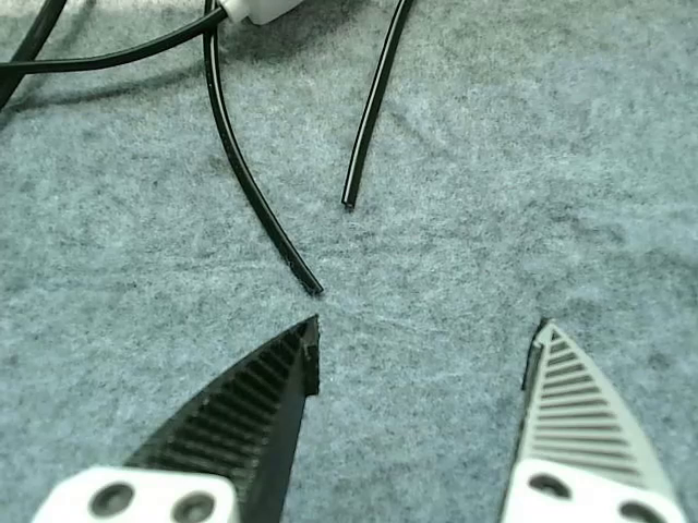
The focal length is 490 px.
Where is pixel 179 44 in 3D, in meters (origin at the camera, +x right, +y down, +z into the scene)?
(-0.055, -0.071, 0.161)

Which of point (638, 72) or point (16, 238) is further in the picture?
point (638, 72)

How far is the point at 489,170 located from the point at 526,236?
26mm

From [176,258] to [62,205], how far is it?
4.1 cm

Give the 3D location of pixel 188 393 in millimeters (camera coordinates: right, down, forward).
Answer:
(-49, 40, 150)

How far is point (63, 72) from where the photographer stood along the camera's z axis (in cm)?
16.7

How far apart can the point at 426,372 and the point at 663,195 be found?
102 mm

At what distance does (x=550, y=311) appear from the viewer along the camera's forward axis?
6.31 inches

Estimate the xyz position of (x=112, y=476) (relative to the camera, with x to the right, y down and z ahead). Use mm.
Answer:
(-36, 32, 74)

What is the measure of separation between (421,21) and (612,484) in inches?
6.26

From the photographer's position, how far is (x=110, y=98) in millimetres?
166

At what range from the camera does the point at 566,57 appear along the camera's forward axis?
0.18m

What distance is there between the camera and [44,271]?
0.509ft

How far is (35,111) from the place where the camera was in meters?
0.16

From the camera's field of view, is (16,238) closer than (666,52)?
Yes

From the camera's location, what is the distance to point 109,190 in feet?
0.53

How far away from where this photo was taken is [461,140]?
169 millimetres

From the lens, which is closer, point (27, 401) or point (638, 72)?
point (27, 401)

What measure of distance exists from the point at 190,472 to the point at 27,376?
0.10m

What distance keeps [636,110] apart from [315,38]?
11.6 cm

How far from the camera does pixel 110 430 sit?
0.484ft
